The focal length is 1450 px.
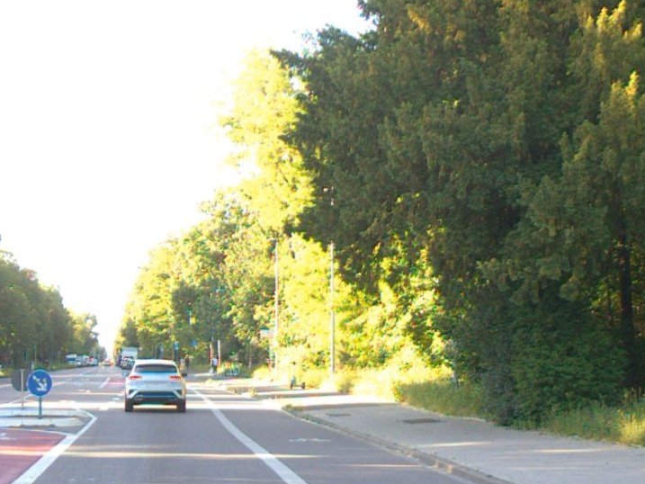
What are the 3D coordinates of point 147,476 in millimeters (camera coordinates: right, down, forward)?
(-2280, 2893, 18639)

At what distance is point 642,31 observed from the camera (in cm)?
2830

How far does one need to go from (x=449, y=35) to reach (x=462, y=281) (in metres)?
5.60

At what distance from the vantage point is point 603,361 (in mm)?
27789

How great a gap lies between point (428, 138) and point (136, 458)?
6975 millimetres

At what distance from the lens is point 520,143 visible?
25.4 m

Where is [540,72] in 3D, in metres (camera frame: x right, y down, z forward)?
(3.64, -2.70, 24.89)

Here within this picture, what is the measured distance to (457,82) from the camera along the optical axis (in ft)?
90.4

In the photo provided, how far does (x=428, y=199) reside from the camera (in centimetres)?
2596

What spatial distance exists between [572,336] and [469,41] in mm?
5725

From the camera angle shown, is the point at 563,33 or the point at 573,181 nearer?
the point at 573,181

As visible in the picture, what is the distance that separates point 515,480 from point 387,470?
9.44 ft

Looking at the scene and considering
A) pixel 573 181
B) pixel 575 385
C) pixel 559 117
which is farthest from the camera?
pixel 575 385

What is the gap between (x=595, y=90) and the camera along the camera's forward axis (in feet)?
82.1

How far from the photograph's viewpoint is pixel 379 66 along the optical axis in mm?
26289

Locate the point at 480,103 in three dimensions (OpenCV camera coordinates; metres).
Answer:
(2.72, -2.26, 25.46)

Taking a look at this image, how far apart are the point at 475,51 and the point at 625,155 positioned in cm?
443

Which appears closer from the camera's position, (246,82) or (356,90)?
(356,90)

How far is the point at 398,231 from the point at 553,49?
522 cm

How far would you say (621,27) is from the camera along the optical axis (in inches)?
963

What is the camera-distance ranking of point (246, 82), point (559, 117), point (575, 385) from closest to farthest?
point (559, 117) < point (575, 385) < point (246, 82)

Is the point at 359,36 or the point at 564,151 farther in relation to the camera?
the point at 359,36

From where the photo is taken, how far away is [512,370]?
28.4 metres
